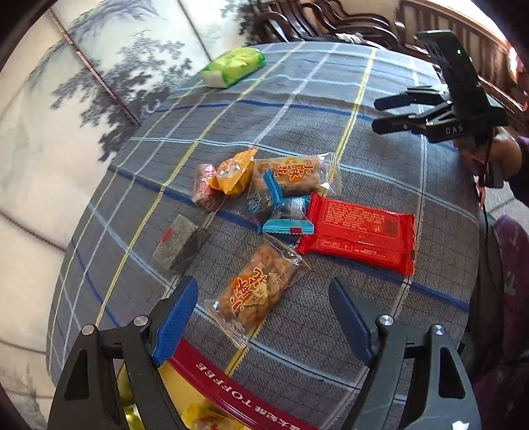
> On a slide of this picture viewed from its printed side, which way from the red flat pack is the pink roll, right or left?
left
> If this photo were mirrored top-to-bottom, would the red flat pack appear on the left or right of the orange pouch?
right
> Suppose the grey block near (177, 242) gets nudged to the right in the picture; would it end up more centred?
yes
